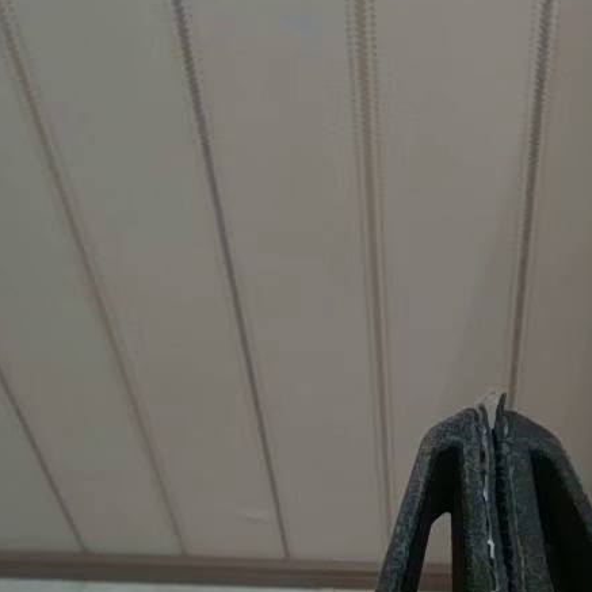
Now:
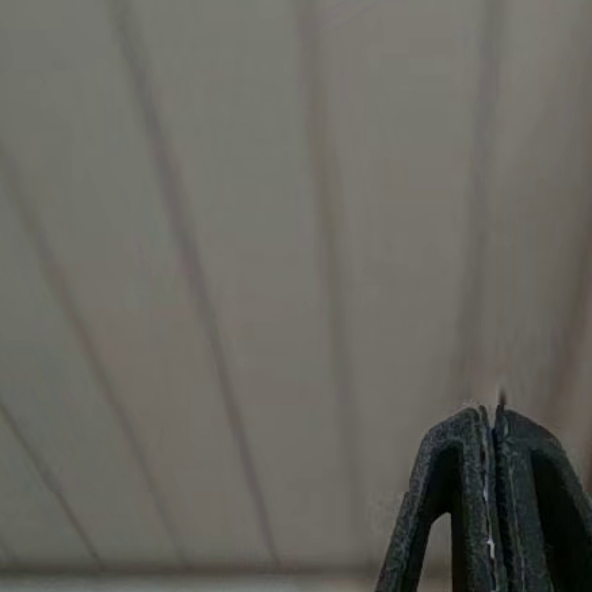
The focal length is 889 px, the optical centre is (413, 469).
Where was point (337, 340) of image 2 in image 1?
[369, 209]
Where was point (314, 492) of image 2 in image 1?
[338, 450]
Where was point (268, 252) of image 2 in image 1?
[286, 64]
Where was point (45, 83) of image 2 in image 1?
out of view
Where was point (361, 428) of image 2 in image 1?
[395, 351]
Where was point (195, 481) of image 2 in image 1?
[197, 428]
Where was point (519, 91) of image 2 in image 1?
out of view
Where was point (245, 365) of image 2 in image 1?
[257, 245]
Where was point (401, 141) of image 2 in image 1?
out of view
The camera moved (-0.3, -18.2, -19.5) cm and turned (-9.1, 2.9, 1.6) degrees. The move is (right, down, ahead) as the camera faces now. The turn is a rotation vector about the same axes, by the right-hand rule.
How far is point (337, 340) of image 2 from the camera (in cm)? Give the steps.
Same point in image 1: (369, 209)
Lens distortion: small
Without the rotation = (369, 209) rotated by (9.1, -2.9, -1.6) degrees = (310, 47)
Disparity in y = 47 - 340 = -293 px
Pixels from centre = 47 - 469 = -422 px
Depth = (focal length · move down - pixels from centre · move ahead) / disparity = (889 · (-18.2) - (-422) · (-19.5)) / (-293) = (-16179.8 - 8229) / (-293) = -24408.8 / (-293) = 83.3 cm
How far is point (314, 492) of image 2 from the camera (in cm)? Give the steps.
Same point in image 1: (338, 450)
Lens distortion: small
Without the rotation = (338, 450) rotated by (9.1, -2.9, -1.6) degrees = (288, 309)
Disparity in y = 309 - 492 = -183 px
Pixels from centre = 309 - 469 = -160 px
Depth = (focal length · move down - pixels from centre · move ahead) / disparity = (889 · (-18.2) - (-160) · (-19.5)) / (-183) = (-16179.8 - 3120) / (-183) = -19299.8 / (-183) = 105.5 cm
